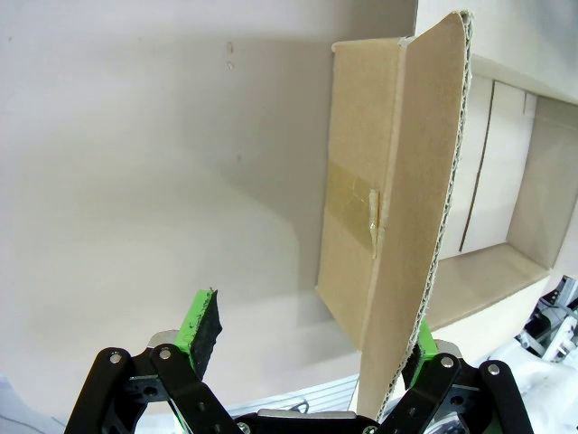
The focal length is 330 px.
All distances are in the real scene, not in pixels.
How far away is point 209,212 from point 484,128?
30.2cm

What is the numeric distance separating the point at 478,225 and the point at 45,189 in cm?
44.6

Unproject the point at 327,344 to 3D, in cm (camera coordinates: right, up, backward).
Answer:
(3.5, -12.2, -34.6)

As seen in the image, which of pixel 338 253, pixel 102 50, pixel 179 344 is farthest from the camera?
pixel 338 253

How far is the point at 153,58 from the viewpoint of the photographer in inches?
7.30

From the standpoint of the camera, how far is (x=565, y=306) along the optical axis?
1.02m

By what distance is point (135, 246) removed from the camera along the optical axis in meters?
0.23

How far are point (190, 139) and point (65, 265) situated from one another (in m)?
0.14

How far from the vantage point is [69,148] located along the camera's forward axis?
184mm

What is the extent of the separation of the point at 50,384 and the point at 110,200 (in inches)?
8.04

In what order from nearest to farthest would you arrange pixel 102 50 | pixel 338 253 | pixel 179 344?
pixel 179 344 → pixel 102 50 → pixel 338 253

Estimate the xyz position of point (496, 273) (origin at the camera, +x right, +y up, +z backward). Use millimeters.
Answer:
(239, -47, -337)

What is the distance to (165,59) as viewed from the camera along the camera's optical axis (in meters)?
0.19

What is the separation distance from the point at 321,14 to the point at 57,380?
40.1 cm

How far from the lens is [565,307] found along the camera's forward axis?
102.0cm

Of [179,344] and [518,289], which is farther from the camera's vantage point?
[518,289]

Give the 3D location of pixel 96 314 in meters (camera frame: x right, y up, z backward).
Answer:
(-0.166, -0.066, -0.231)

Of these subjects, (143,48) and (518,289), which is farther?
(518,289)

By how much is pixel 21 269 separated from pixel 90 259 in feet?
0.21

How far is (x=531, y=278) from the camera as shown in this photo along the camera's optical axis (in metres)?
0.33

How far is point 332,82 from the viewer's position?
24.0 centimetres

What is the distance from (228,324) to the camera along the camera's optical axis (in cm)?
28.6

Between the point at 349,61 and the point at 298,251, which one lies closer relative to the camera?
the point at 349,61
